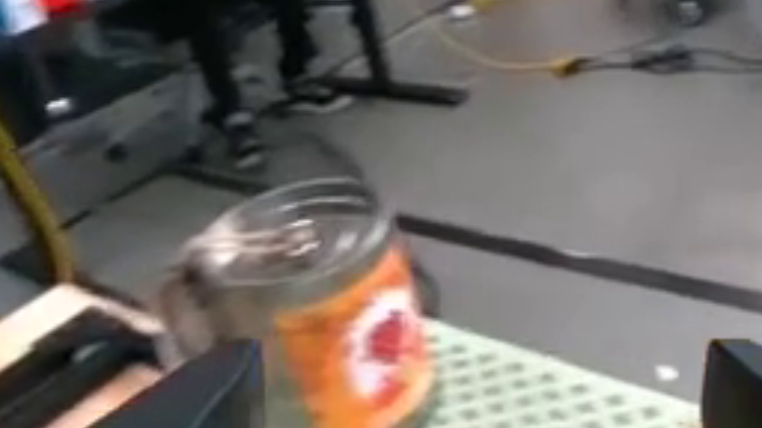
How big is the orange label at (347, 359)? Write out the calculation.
True size ≈ 5.6 cm
Edges: (294, 383), (422, 326)
Apparent size = √((422 − 294)² + (383 − 326)²) = 140 px
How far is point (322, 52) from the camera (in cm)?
383.6
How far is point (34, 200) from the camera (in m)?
2.45
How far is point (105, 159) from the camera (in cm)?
348.1
